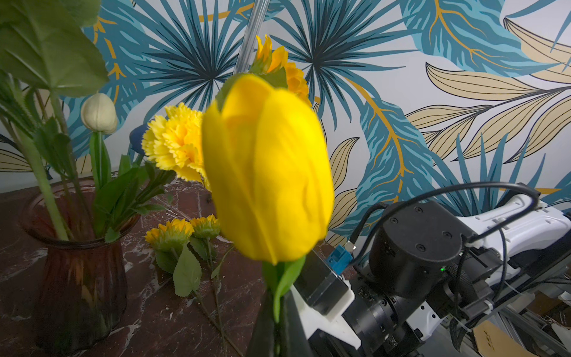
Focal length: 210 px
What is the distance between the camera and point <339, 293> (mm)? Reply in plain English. Point <339, 293> appears at a camera distance of 141 mm.
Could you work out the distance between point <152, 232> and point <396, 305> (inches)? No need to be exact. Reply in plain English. The distance of point <152, 232> from point <396, 305> is about 17 in.
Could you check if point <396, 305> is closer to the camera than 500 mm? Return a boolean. True
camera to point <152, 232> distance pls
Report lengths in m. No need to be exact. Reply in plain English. From the lens, point <152, 232> is about 0.43 m away.
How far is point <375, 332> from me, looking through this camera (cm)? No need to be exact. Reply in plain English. The estimated depth of point <375, 332> from the camera is 19 cm.
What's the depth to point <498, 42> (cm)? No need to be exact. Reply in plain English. The depth of point <498, 42> is 51 cm.
